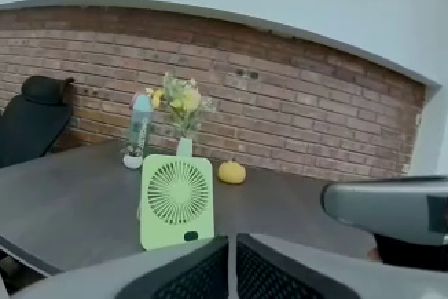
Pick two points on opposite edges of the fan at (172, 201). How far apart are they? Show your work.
Actual span ≈ 13.4 cm
Edges: (138, 203), (213, 200)
Span in the image = √((213 - 138)² + (203 - 200)²) = 75 px
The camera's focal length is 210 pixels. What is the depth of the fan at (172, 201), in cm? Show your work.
Depth = focal length · actual span / span in the image = 210 · 13.4 / 75 = 37.5 cm
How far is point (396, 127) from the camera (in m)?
1.04
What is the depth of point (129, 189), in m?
0.51
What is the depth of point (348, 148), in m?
1.04
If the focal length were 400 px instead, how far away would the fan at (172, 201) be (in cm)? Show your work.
Depth = focal length · actual span / span in the image = 400 · 13.4 / 75 = 71.5 cm
